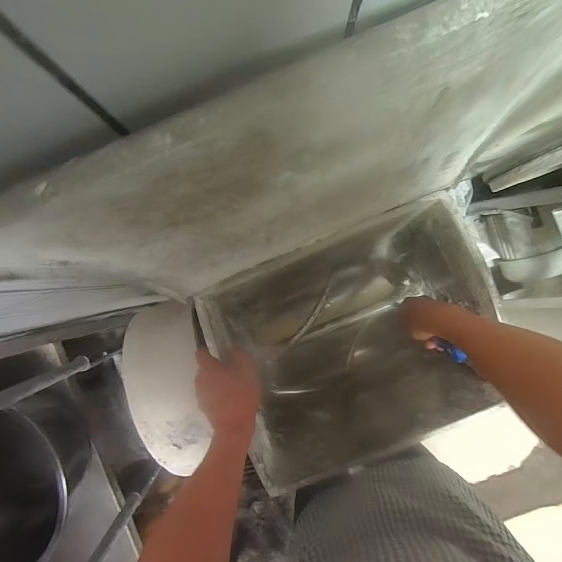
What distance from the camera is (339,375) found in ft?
2.13

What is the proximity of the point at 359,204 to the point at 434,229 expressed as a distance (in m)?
0.18

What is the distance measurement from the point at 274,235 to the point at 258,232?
0.102ft

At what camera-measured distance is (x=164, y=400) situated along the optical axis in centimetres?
51.5

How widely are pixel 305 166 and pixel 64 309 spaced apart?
63.7 centimetres

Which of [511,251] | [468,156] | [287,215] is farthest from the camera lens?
[511,251]

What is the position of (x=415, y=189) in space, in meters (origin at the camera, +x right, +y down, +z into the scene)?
(0.180, -0.123, 0.413)

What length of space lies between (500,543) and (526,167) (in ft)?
1.65

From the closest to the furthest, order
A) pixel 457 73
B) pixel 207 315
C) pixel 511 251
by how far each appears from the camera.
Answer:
pixel 457 73, pixel 207 315, pixel 511 251

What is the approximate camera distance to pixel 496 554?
381mm

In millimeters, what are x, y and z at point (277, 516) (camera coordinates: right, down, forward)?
(-10, 612, 800)

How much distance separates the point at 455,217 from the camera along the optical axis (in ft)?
1.43

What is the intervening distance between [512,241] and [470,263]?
0.59m

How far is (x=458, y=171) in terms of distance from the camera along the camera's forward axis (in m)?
0.40

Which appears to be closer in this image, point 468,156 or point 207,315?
point 468,156

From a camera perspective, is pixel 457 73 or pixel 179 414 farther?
pixel 179 414

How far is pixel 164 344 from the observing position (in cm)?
56.5

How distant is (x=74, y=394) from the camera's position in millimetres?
605

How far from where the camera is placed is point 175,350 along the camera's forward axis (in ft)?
1.86

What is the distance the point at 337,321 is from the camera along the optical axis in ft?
2.07

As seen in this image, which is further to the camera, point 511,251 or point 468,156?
point 511,251

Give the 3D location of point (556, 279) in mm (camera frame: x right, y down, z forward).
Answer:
(784, -4, 875)

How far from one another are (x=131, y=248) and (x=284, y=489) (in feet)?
1.36
